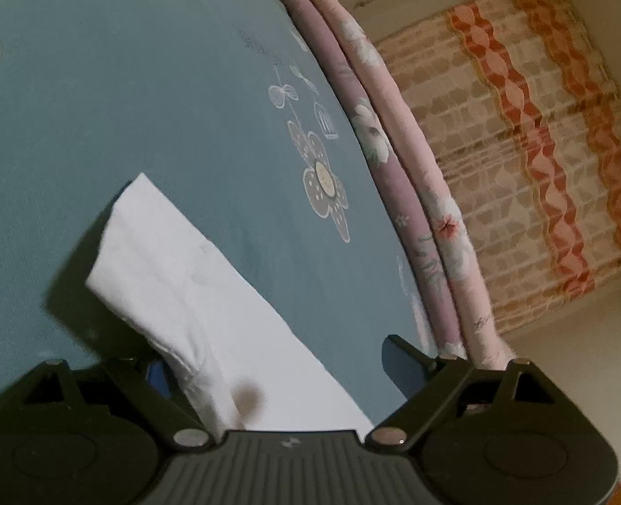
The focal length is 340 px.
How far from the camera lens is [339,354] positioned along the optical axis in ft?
0.899

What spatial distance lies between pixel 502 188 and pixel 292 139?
7.290 feet

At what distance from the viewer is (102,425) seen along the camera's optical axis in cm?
5.5

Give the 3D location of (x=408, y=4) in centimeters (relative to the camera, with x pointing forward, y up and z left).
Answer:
(190.6, 183.1, -75.4)

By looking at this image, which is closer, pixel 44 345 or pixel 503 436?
pixel 503 436

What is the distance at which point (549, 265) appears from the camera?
2.054 m

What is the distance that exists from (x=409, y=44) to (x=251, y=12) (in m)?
2.165

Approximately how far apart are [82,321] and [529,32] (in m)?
2.934

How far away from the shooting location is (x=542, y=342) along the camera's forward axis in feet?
6.651

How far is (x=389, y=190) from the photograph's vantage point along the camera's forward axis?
3.036ft

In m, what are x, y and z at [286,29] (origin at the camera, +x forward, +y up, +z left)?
(0.697, 0.553, 0.050)

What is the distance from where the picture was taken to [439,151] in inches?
85.58

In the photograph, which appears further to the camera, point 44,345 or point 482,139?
point 482,139

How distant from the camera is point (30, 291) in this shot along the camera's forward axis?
0.268 feet

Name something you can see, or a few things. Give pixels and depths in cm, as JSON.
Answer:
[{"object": "patterned curtain", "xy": [532, 144], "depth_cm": 192.5}]

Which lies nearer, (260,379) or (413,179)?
(260,379)

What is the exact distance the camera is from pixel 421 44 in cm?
205.6

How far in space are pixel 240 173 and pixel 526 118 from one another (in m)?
2.491
